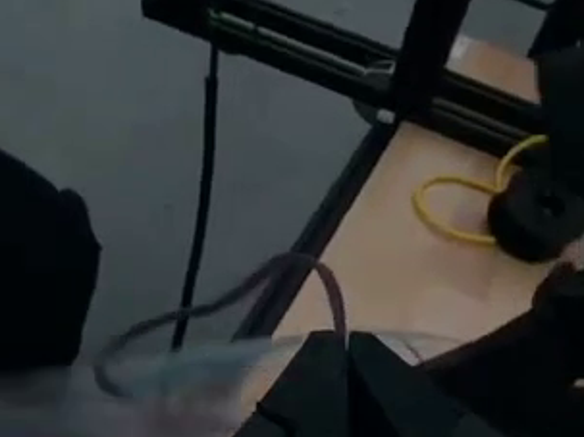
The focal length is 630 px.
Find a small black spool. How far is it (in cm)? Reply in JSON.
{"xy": [538, 214], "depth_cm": 45.9}
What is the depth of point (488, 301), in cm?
44.7
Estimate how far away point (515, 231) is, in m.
0.460
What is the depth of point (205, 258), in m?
1.360
